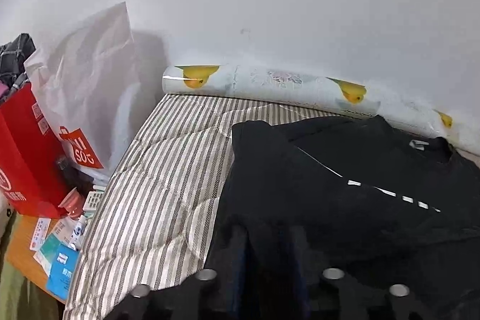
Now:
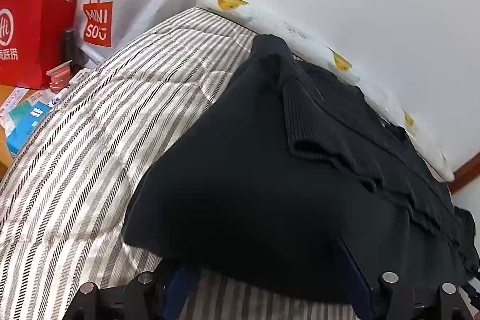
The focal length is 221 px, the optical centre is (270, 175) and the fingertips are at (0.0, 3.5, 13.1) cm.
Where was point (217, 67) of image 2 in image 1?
[200, 197]
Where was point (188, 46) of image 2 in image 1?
[162, 175]
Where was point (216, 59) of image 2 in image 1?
[196, 183]
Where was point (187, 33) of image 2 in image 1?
[160, 151]
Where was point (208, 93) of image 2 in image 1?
[196, 247]
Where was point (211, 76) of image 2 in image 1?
[194, 219]
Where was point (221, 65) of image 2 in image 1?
[204, 190]
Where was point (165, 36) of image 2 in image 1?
[136, 169]
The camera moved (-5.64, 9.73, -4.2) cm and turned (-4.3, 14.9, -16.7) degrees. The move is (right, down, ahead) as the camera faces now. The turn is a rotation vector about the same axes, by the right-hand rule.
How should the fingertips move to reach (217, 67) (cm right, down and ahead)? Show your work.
Match in image 1: (200, 197)
Lens distortion: large, but it mostly cancels out here
With the camera's turn undone = (200, 197) rotated by (4.3, -14.9, 16.7) degrees = (129, 149)
Shift in x = 129 − 217 = -88 px
Pixels from centre = 129 − 270 = -141 px
Depth = (focal length × move right − pixels from centre × move ahead) ÷ shift = (221 × (-5.64) − (-141) × (-4.2)) ÷ (-88) = (-1246.44 − 592.2) ÷ (-88) = -1838.64 ÷ (-88) = 20.9 cm
Right of the camera ≈ -5.6 cm
Down from the camera ≈ -11.4 cm
Offset = (right, down, depth) − fingertips = (-5.6, -11.4, 20.9) − (0.0, 3.5, 13.1) = (-5.6, -14.9, 7.8) cm
Would the fingertips close on that exact spot? no
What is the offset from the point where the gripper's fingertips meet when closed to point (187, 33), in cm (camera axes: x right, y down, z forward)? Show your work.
Match in image 1: (160, 151)
Lens distortion: too large to triangulate
Depth ≈ 22.7 cm
Right of the camera ≈ -10.7 cm
Down from the camera ≈ -18.3 cm
Offset = (right, down, depth) − fingertips = (-10.7, -18.3, 22.7) − (0.0, 3.5, 13.1) = (-10.7, -21.8, 9.6) cm
Would the fingertips close on that exact spot? no
